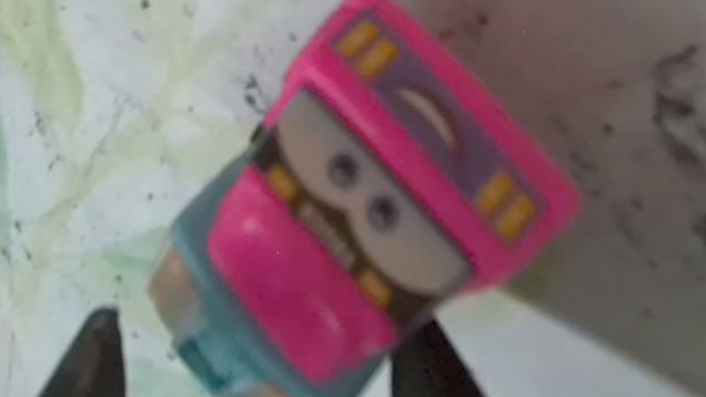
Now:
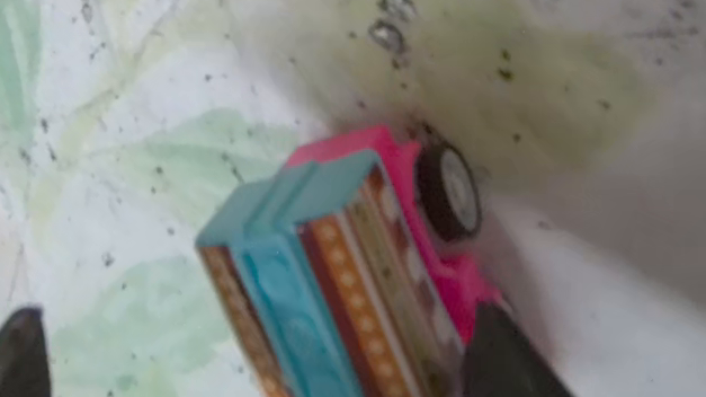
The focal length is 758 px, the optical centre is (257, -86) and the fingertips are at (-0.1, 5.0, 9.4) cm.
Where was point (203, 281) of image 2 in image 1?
[171, 379]
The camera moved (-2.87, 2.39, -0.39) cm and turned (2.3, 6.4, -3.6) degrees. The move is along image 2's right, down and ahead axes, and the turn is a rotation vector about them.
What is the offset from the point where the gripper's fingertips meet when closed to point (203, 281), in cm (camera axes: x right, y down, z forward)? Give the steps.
In image 1: (171, 379)
Lens distortion: small
With the camera's turn undone = (171, 379) rotated by (-2.3, -6.4, 3.6) degrees = (49, 423)
Disparity in x = 49 - 203 = -154 px
Pixels from centre = 49 - 257 = -208 px
Depth = (focal length * move right - pixels from centre * move ahead) / disparity = (758 * (-2.87) - (-208) * (-0.39)) / (-154) = (-2175.46 - 81.12) / (-154) = -2256.58 / (-154) = 14.7 cm
Right of the camera ≈ -1.0 cm
Down from the camera ≈ 6.6 cm
Offset = (right, down, depth) - fingertips = (-1.0, 6.6, 14.7) - (-0.1, 5.0, 9.4) = (-0.9, 1.6, 5.3) cm
Would the fingertips close on that exact spot? no
